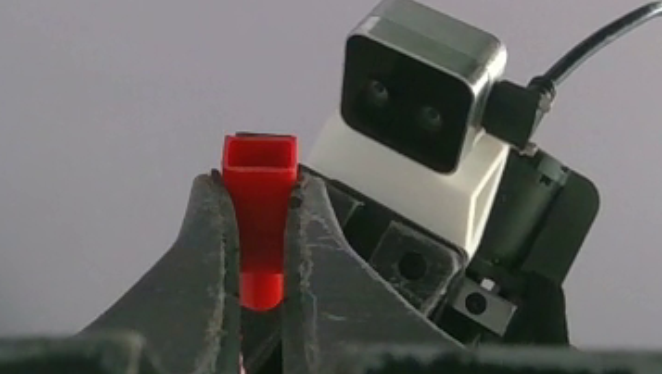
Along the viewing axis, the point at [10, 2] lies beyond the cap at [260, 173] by 593 millimetres.
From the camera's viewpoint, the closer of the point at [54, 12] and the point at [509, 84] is the point at [509, 84].
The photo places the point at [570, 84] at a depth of 680 millimetres.
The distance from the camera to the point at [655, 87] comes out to 673 millimetres.
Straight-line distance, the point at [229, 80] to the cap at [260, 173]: 589 millimetres.
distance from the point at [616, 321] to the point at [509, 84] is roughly 499 millimetres
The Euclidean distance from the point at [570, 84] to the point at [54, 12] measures 473 millimetres.
